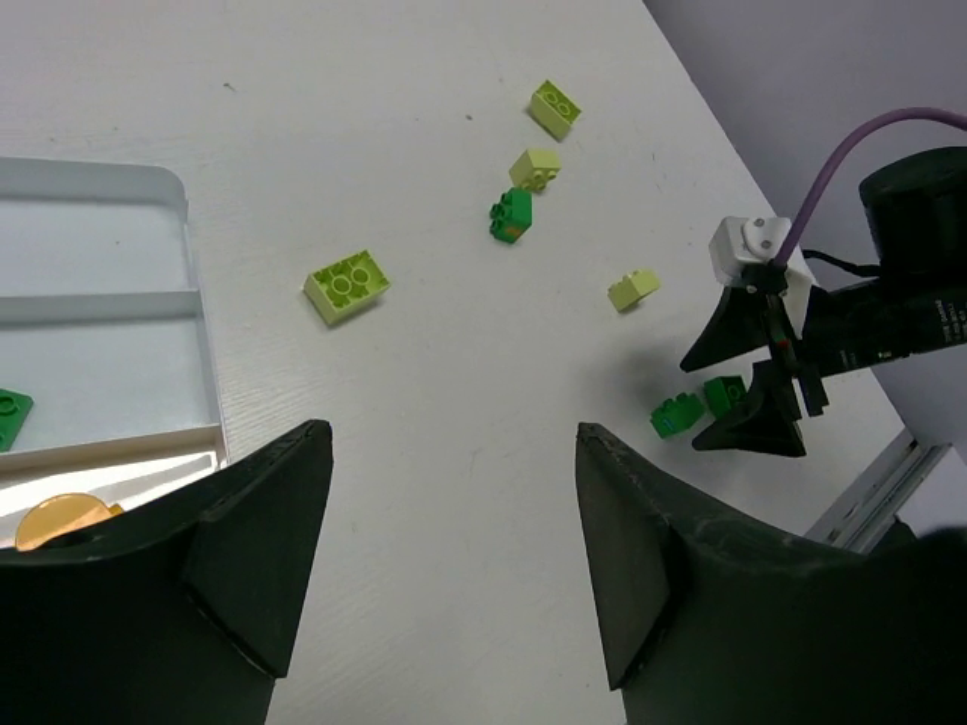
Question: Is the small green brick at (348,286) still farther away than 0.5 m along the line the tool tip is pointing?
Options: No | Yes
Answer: No

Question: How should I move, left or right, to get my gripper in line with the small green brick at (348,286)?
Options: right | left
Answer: left

